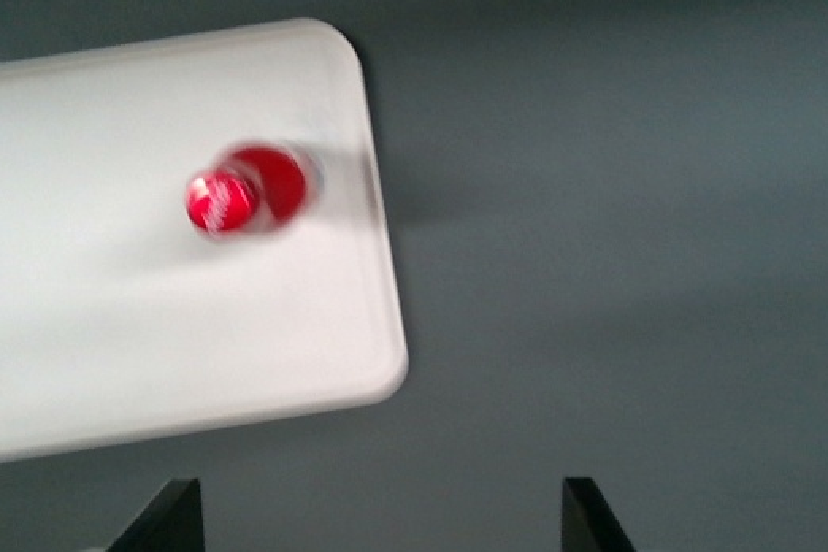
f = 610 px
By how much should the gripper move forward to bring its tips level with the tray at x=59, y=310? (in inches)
~10.9 in

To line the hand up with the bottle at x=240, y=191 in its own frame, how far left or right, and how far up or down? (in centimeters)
6.3 cm left, then 7.7 cm up

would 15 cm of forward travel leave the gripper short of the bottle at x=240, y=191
no

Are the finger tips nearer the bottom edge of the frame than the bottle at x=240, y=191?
yes

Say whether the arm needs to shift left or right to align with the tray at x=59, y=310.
left

